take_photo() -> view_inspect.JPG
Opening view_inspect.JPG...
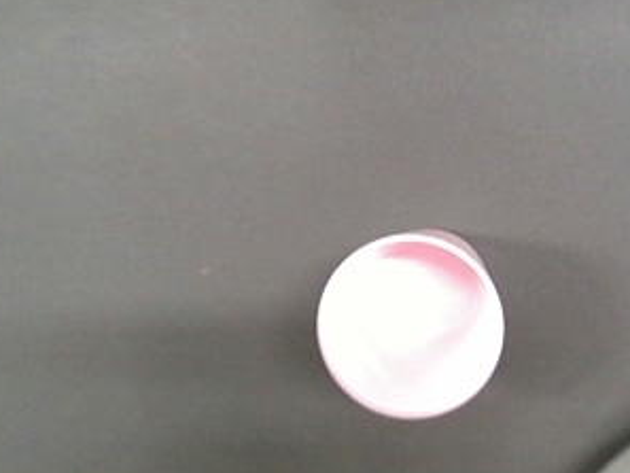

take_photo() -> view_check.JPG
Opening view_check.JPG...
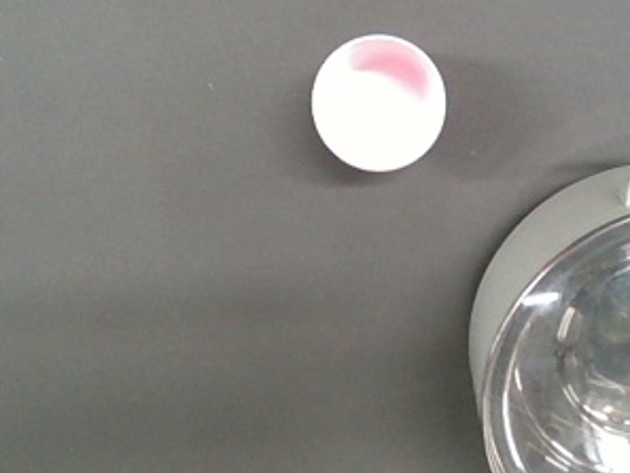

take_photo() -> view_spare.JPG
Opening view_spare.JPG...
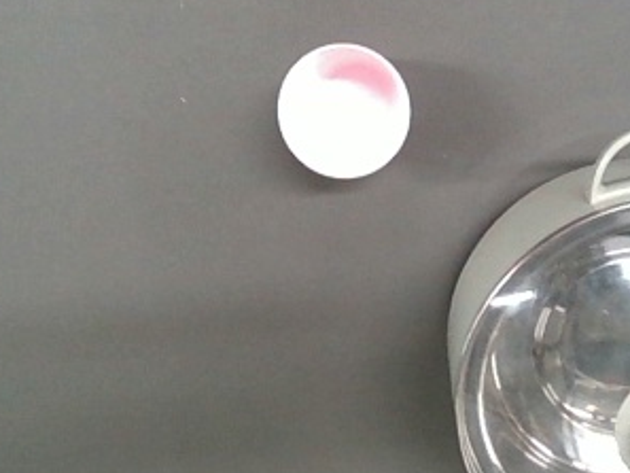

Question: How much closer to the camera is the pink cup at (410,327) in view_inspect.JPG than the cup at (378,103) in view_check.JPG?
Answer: 4.7 inches

